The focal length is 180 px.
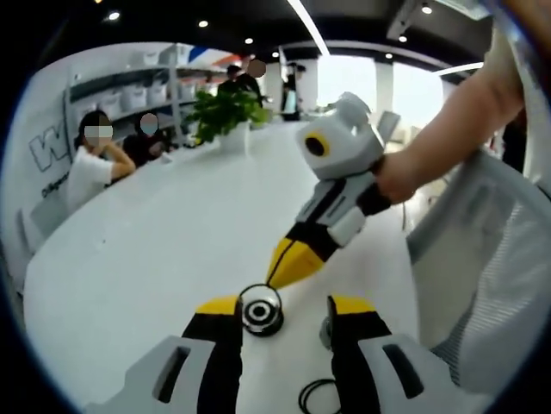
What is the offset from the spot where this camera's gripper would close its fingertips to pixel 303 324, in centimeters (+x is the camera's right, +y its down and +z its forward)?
(1.9, 5.8, 4.7)

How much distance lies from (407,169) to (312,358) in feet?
0.720

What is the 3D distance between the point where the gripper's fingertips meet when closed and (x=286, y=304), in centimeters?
8.2

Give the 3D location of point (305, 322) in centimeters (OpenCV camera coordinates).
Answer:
(2.5, 11.4, 16.5)

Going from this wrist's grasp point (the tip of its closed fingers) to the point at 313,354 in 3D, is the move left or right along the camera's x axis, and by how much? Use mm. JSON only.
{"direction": "right", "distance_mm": 27}

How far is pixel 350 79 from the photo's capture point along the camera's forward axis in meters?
3.701

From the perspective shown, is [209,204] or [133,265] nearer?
[133,265]

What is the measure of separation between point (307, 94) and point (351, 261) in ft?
17.378

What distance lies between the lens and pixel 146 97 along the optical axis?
1369mm

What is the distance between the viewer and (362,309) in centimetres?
8.2

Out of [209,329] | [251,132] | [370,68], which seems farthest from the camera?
[370,68]

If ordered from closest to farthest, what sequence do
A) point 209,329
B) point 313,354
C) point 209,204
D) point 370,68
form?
point 209,329 → point 313,354 → point 209,204 → point 370,68

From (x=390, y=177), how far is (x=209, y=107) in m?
0.706

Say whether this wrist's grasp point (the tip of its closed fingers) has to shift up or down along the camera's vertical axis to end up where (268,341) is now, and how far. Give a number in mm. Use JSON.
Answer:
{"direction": "down", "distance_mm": 69}

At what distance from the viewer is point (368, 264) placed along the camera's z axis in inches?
8.69

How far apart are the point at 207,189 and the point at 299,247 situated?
0.382 meters

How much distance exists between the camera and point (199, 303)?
18.4cm

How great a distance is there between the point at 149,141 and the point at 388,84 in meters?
5.405

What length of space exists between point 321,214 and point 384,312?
135 millimetres

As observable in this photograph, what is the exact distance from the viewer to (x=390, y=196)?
177mm

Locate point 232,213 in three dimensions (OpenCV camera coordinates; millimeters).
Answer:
(-94, 3, 347)

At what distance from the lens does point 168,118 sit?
2.041m

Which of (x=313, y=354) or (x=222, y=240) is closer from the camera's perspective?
(x=313, y=354)

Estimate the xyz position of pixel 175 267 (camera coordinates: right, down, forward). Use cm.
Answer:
(-15.8, 8.3, 23.1)

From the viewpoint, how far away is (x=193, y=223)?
0.324 metres

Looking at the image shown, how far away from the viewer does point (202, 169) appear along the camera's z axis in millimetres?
601
